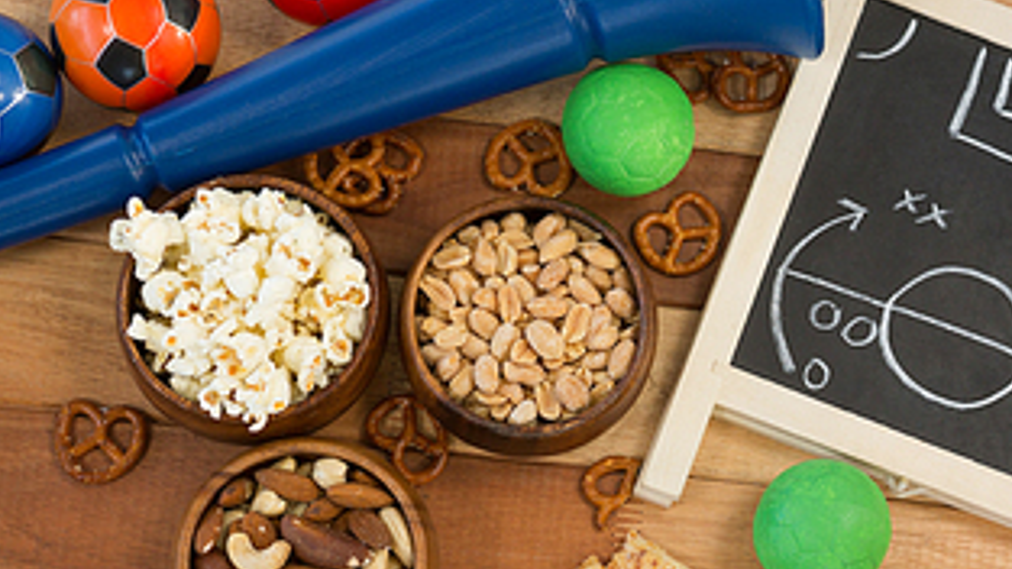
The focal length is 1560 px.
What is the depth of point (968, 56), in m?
0.715
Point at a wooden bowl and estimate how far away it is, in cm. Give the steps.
Position in the image: (312, 402)
Edge pixels: (153, 405), (379, 266)
Apparent size = √((379 − 153)² + (405 − 266)²) = 265 px
Physical size ≈ 10.8 cm
Distance = focal length × physical size ÷ apparent size = 1560 × 10.8 ÷ 265 = 63.6 cm
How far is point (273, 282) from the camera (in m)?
0.616
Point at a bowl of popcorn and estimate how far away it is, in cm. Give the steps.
Position in the image: (250, 308)
Edge pixels: (111, 234), (373, 373)
Apparent size = √((373 − 111)² + (373 − 234)²) = 297 px
Physical size ≈ 11.9 cm
Distance = focal length × physical size ÷ apparent size = 1560 × 11.9 ÷ 297 = 62.5 cm
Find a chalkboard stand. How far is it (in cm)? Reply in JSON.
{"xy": [913, 454], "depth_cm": 69.8}
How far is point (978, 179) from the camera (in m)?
0.712
